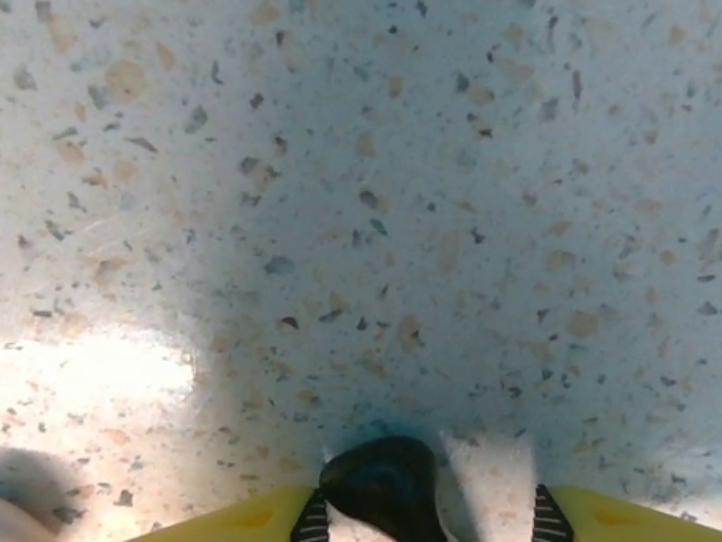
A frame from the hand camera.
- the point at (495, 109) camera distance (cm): 7.4
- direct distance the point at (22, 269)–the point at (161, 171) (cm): 2.4
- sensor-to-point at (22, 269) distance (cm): 8.5
